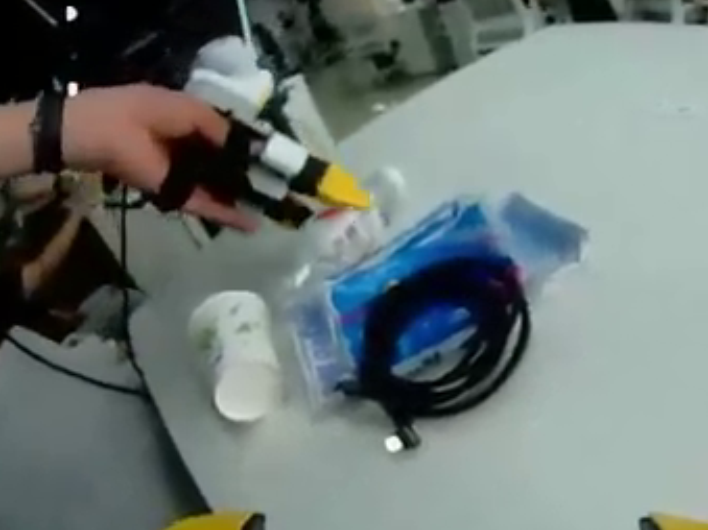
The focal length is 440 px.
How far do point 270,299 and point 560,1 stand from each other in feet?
10.80

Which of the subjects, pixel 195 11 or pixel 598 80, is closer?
pixel 598 80

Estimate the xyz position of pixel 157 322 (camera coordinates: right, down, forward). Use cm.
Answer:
(-25.3, 6.6, 52.2)

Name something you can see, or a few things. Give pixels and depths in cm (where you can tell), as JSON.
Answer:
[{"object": "coiled black cable", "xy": [441, 336]}, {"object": "bottle", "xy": [358, 224], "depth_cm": 37.5}, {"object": "white paper cup", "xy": [237, 353], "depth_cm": 28.8}, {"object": "blue packet", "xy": [468, 232], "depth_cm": 29.9}]

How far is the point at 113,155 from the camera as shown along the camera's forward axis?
270 millimetres

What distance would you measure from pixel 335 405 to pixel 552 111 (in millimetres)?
459

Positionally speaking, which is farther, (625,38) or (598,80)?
(625,38)

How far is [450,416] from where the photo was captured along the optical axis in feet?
0.77

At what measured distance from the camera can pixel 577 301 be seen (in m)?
0.26

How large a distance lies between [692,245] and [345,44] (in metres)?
4.84

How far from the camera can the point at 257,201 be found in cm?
35.8

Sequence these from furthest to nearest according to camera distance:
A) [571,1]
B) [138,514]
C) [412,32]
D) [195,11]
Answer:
[412,32] → [571,1] → [195,11] → [138,514]

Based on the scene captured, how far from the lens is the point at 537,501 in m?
0.17

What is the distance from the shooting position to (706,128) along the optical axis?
34.5cm

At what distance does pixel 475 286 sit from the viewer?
0.28 meters

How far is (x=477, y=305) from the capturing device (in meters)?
0.27

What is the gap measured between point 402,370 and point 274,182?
0.565 feet

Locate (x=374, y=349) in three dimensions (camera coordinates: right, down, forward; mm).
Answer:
(13, 53, 274)
